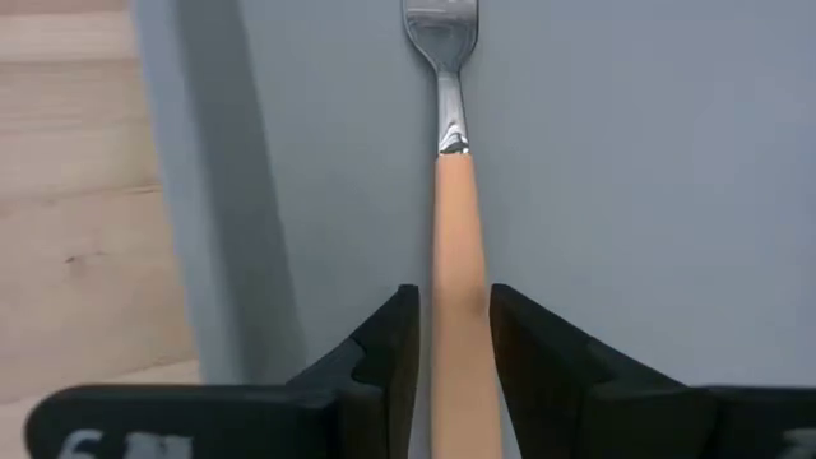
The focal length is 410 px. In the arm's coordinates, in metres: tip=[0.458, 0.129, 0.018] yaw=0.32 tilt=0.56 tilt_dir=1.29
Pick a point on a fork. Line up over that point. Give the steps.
Fork: at (440, 19)
Going straight down, the gripper lands at: (449, 305)
Error right in the image ≈ 0.000 m
Error up in the image ≈ 0.081 m
Image right, in the arm's axes = (cos(yaw), sin(yaw)) = (cos(0.32), sin(0.32)) = (0.949, 0.315)
Image up, in the arm's axes = (-sin(yaw), cos(yaw)) = (-0.315, 0.949)
Move = error right × image right + error up × image up = 0.000 × (0.949, 0.315) + 0.081 × (-0.315, 0.949) = (-0.026, 0.077) m
Goal = tip + move = (0.458, 0.129) + (-0.026, 0.077) = (0.432, 0.206) m
Distance to move = √((-0.026)² + 0.077²) = 0.081 m
Lined up before moving (within 0.02 m)? 0.081 ≥ 0.02, so no
